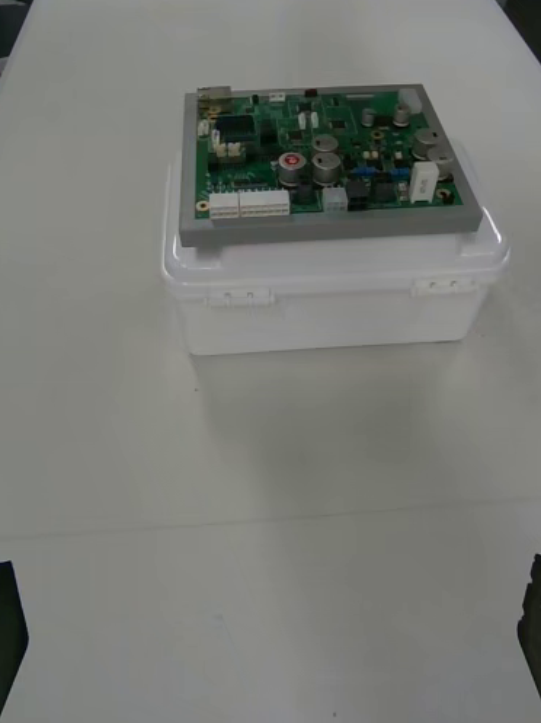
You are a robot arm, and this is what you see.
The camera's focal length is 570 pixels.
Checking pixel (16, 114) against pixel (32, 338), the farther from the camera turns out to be pixel (16, 114).
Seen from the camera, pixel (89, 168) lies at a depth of 0.627m.
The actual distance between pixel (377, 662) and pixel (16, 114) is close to 0.704m.
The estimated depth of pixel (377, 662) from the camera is 0.354m.
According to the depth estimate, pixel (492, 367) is 0.472m from the camera.
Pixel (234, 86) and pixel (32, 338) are 0.436m apart.
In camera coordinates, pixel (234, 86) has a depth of 0.720m.
